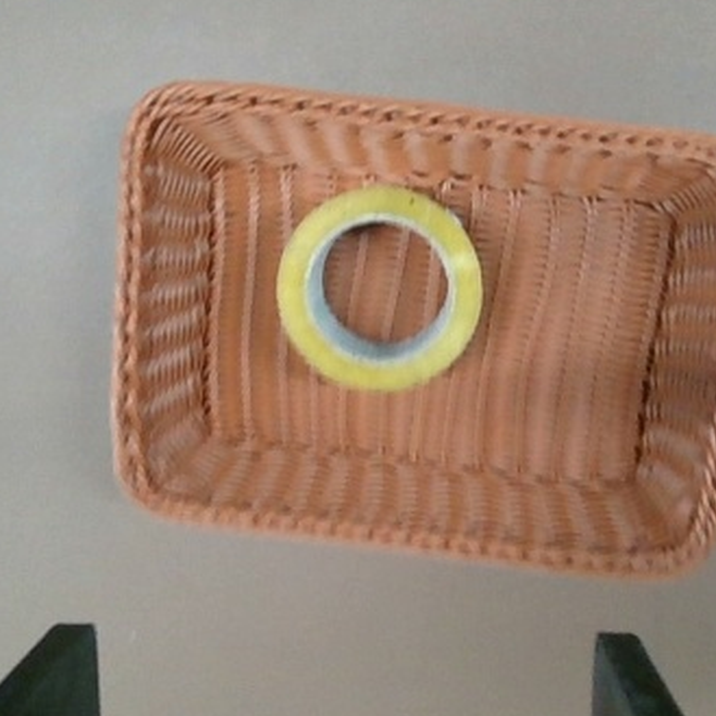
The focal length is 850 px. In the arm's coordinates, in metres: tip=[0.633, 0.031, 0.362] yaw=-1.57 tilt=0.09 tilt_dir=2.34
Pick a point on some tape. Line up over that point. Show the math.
Tape: pixel (377, 375)
Going straight down, the gripper lands at: (417, 387)
Gap right in the picture ≈ -0.022 m
Gap up in the picture ≈ 0.008 m
Picture right, in the arm's axes = (cos(yaw), sin(yaw)) = (cos(-1.57), sin(-1.57)) = (0.001, -1.000)
Picture up, in the arm's axes = (-sin(yaw), cos(yaw)) = (1.000, 0.001)
Move = gap right × picture right + gap up × picture up = -0.022 × (0.001, -1.000) + 0.008 × (1.000, 0.001) = (0.008, 0.022) m
Target = tip + move = (0.633, 0.031) + (0.008, 0.022) = (0.641, 0.053) m
Distance to move = √(0.008² + 0.022²) = 0.023 m
Already lined up (within 0.02 m)? 0.023 ≥ 0.02, so no
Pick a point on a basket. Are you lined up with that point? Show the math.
Basket: pixel (418, 112)
Going straight down, the gripper lands at: (417, 387)
Gap right in the picture ≈ 0.004 m
Gap up in the picture ≈ 0.148 m
Picture right, in the arm's axes = (cos(yaw), sin(yaw)) = (cos(-1.57), sin(-1.57)) = (0.001, -1.000)
Picture up, in the arm's axes = (-sin(yaw), cos(yaw)) = (1.000, 0.001)
Move = gap right × picture right + gap up × picture up = 0.004 × (0.001, -1.000) + 0.148 × (1.000, 0.001) = (0.148, -0.004) m
Target = tip + move = (0.633, 0.031) + (0.148, -0.004) = (0.781, 0.027) m
Distance to move = √(0.148² + (-0.004)²) = 0.148 m
Lined up (within 0.02 m)? 0.148 ≥ 0.02, so no
